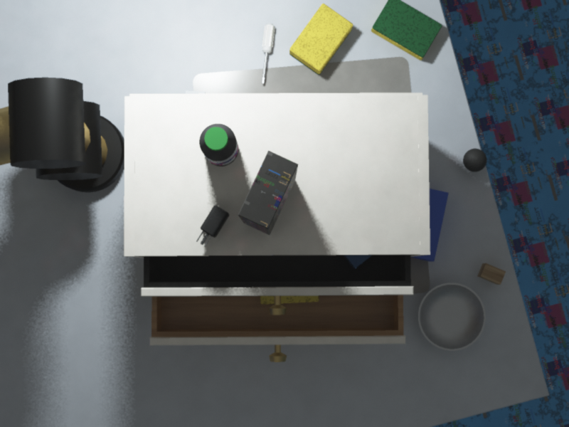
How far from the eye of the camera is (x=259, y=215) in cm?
111.9

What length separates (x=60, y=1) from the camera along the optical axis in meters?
1.611

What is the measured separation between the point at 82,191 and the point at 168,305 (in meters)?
0.262

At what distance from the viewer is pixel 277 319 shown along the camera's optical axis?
1476 millimetres

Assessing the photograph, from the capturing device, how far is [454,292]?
1.575 meters

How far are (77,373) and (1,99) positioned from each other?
48.6cm

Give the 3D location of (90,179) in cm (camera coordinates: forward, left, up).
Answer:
(155.7, 32.5, 5.7)

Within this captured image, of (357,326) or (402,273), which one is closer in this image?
(402,273)

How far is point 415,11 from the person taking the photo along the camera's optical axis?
158.6 centimetres

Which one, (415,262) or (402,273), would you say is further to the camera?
(415,262)

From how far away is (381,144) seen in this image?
132.3 cm

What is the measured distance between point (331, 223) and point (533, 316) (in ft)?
3.609

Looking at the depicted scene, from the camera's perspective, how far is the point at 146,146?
52.01 inches

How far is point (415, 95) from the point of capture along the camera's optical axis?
1328 mm

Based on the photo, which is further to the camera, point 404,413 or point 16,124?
point 404,413

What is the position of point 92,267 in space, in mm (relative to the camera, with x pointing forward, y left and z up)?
(1583, 328, -93)

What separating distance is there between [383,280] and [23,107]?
1.882ft
